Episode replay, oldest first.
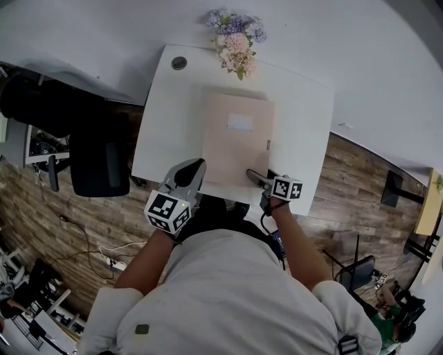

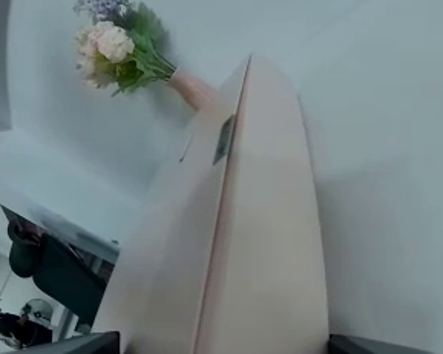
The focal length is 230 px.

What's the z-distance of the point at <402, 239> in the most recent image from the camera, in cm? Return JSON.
{"answer_cm": 10}

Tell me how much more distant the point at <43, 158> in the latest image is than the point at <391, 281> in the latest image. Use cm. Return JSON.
{"answer_cm": 71}

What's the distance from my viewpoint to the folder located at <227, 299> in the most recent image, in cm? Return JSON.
{"answer_cm": 6}

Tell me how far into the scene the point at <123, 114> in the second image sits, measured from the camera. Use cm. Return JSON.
{"answer_cm": 61}

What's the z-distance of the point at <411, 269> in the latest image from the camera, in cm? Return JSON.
{"answer_cm": 9}

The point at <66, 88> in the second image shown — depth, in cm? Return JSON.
{"answer_cm": 57}

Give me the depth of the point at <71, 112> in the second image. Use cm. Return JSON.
{"answer_cm": 64}

